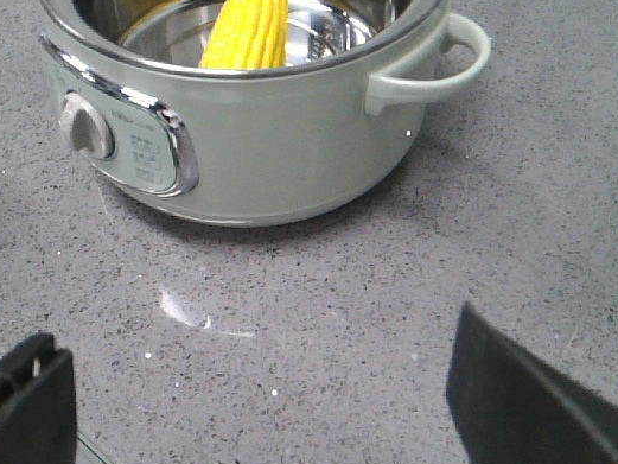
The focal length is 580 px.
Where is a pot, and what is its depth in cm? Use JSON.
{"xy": [275, 146], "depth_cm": 30.2}
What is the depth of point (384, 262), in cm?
36.2
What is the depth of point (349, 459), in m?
0.291
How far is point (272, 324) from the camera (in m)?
0.338
